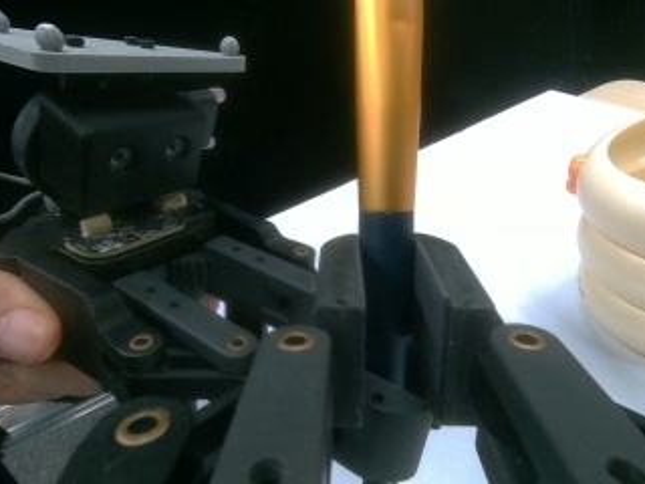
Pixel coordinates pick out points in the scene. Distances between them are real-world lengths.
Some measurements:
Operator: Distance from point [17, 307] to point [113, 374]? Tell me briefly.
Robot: About 0.033 m, straight-line.
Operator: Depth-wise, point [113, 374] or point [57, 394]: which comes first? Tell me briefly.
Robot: Going with point [113, 374].
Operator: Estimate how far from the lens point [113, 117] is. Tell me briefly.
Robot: About 0.129 m.
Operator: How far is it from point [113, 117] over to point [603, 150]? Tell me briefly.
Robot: Estimated: 0.211 m.
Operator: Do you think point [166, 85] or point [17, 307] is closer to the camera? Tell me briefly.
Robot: point [17, 307]
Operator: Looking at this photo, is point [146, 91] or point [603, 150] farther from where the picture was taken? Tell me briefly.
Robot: My answer is point [603, 150].
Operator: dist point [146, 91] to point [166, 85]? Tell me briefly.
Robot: approx 0.009 m
